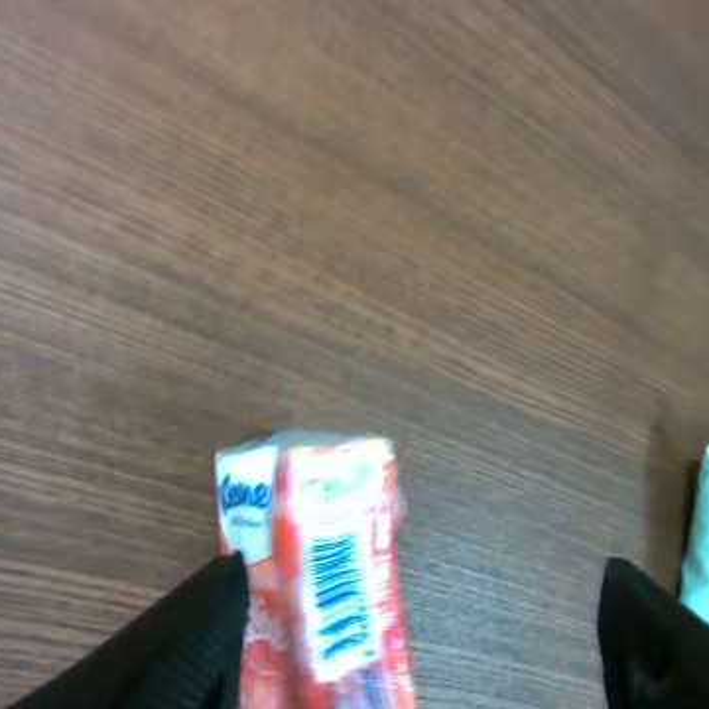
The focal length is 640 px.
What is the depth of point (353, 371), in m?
0.197
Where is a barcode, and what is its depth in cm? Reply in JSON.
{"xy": [343, 648], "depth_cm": 12.9}
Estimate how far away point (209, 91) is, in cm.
18.2
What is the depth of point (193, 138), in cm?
17.8
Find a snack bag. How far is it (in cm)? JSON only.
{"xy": [308, 524], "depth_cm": 12.9}
